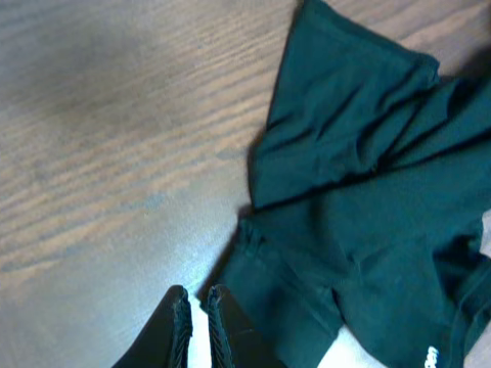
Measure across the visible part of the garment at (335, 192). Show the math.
Actual span ≈ 23.1 cm
Edge pixels: (251, 169), (481, 232)
Span in the image = √((481 - 251)² + (232 - 169)²) = 238 px
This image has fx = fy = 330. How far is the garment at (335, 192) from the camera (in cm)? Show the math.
Depth = focal length × actual span / span in the image = 330 × 23.1 / 238 = 32.0 cm
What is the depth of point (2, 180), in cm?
28.5
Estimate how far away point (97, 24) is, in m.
0.303
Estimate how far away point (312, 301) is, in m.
0.277
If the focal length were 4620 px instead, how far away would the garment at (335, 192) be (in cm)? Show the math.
Depth = focal length × actual span / span in the image = 4620 × 23.1 / 238 = 448.4 cm
